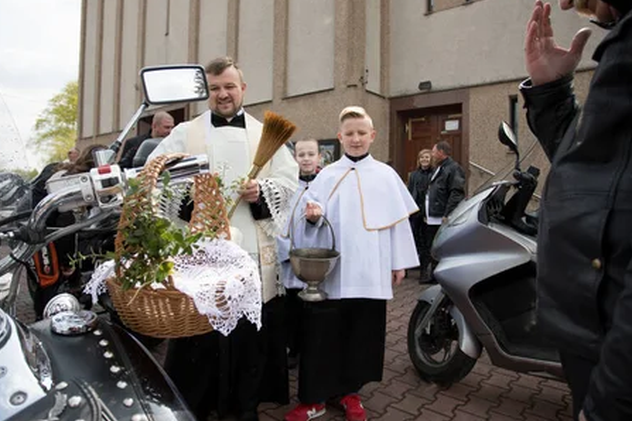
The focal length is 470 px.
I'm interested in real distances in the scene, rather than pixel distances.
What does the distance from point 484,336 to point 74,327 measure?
8.37ft

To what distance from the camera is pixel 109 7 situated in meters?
17.7

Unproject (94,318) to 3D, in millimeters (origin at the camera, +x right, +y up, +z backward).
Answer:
(-578, -281, -1217)

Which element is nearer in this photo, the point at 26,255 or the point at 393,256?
the point at 26,255

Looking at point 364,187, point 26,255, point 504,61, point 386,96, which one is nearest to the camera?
point 26,255

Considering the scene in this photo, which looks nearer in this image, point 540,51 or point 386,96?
point 540,51

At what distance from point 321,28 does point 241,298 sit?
9598 millimetres

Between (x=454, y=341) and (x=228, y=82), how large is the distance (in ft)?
7.83

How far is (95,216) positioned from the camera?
4.91 feet

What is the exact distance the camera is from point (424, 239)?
7390 millimetres

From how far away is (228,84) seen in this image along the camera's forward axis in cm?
272

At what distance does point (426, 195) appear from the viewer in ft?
23.6

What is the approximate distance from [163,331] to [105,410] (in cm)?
47

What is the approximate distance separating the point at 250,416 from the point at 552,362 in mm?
1794

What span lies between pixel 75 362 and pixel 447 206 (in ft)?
20.5

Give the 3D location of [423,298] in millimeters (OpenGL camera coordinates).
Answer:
(797, -655, -3562)

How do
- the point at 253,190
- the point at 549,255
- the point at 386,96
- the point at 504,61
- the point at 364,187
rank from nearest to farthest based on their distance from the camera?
the point at 549,255, the point at 253,190, the point at 364,187, the point at 504,61, the point at 386,96

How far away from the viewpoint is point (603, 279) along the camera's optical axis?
1006mm

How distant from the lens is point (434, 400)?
3.30 meters

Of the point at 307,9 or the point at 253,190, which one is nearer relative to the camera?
the point at 253,190

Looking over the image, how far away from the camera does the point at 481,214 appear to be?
312 cm

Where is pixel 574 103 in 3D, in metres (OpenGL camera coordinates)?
(0.82, 0.34, -1.50)

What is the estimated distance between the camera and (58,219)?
11.9ft
